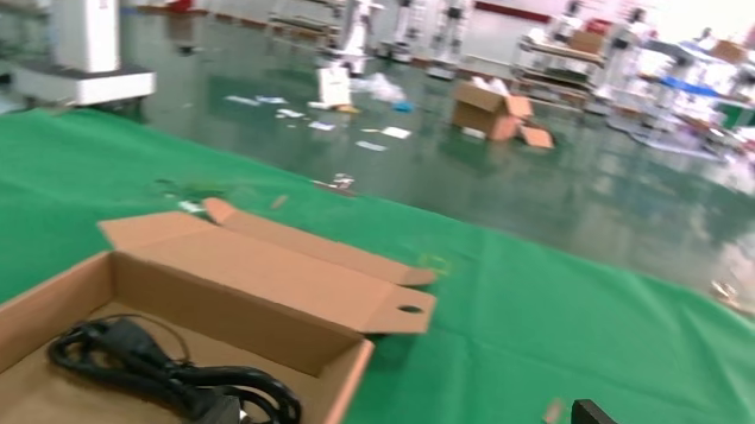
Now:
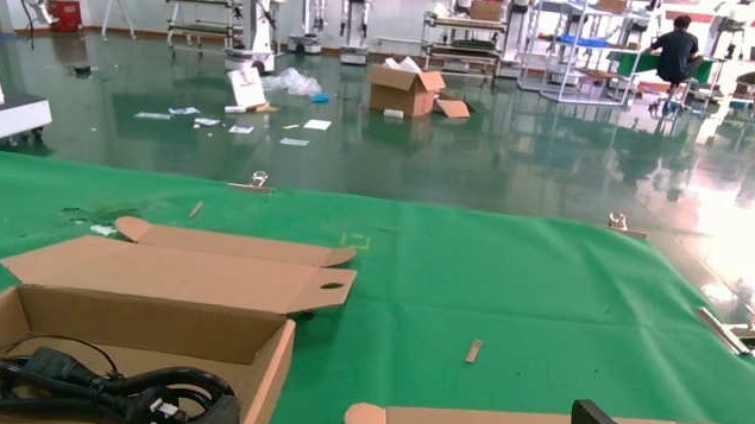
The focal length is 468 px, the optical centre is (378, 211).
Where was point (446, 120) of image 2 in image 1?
[526, 148]
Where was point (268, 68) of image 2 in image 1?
[356, 70]
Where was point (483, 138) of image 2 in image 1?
[561, 172]
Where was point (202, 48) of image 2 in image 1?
[297, 42]
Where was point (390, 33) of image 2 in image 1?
[482, 52]
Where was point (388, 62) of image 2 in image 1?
[476, 81]
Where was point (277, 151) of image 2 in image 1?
[353, 152]
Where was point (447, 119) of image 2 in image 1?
[527, 146]
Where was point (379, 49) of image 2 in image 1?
[468, 66]
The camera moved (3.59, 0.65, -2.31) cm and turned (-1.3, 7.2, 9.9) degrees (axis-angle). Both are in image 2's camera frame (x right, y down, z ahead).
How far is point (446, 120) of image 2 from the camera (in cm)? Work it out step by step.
In image 1: (526, 148)
Lens distortion: small
Corrected for the turn = (526, 148) rotated by (1.3, -7.2, -9.9) degrees = (451, 120)
Parallax in x = 451 - 446 = 5 px, too small to triangulate
Depth: about 424.5 cm
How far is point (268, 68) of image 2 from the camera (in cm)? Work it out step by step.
In image 1: (356, 70)
Lens distortion: small
Corrected for the turn = (356, 70) rotated by (1.3, -7.2, -9.9) degrees = (271, 67)
Parallax in x = 271 - 268 = 3 px, too small to triangulate
Depth: about 519.4 cm
